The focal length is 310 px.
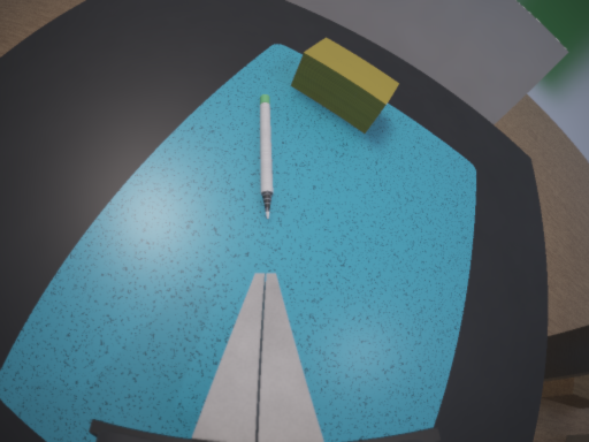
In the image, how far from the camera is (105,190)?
0.190 metres

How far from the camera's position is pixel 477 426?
19.2 cm

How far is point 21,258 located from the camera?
0.149 meters

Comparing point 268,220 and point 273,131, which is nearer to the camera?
point 268,220

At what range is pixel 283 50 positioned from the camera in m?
0.319

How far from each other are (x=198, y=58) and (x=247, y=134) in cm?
11.5

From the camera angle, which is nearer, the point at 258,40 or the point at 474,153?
the point at 258,40

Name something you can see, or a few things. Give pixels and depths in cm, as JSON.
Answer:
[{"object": "block", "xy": [343, 83], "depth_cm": 26.0}, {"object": "pen", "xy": [266, 152], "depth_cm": 23.4}]

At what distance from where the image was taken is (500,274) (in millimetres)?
273

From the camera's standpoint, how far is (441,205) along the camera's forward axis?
0.930ft

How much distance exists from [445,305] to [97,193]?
0.290 metres

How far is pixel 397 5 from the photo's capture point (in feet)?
1.613

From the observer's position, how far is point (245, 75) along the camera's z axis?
0.919ft

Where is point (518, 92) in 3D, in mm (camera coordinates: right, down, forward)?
(501, -287, 515)

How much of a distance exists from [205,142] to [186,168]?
0.030 m

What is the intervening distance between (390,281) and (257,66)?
247 millimetres

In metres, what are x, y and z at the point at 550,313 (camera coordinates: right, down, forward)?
(1.868, 0.676, 1.611)

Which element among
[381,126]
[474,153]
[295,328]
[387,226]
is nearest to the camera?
[295,328]
